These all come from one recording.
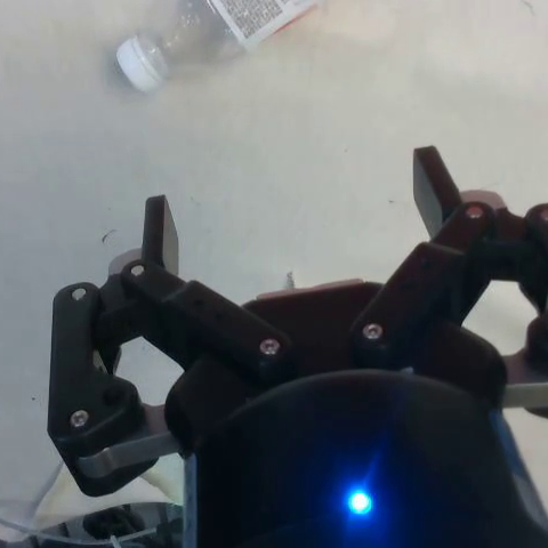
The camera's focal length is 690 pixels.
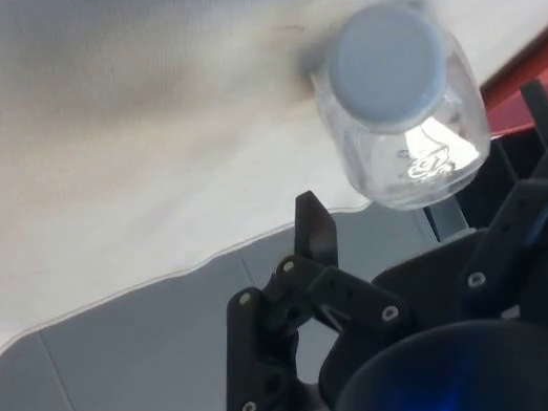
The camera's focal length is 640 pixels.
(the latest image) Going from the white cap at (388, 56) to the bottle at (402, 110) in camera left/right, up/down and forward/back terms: 0.4 cm right, 1.4 cm down and 0.1 cm forward.
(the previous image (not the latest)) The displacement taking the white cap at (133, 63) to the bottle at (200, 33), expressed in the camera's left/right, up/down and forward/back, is 4.0 cm right, 3.0 cm up and 3.2 cm forward.
